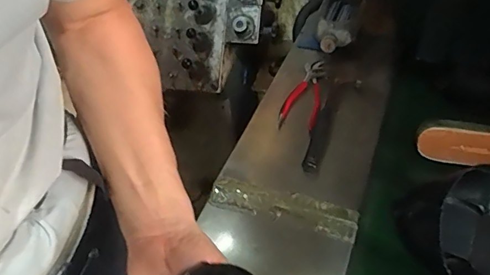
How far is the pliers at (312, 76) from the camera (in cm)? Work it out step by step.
Opposite edges: (323, 61), (278, 128)
Actual span across the line of sight ≈ 14.8 cm
Span in the image = √((323 − 278)² + (128 − 61)²) = 81 px
Focal length ≈ 430 px
Depth = focal length × actual span / span in the image = 430 × 14.8 / 81 = 78.6 cm
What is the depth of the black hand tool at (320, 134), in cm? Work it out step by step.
Opposite edges: (319, 85), (306, 173)
Actual span across the line of sight ≈ 14.8 cm
Span in the image = √((319 − 306)² + (173 − 85)²) = 89 px
Depth = focal length × actual span / span in the image = 430 × 14.8 / 89 = 71.5 cm
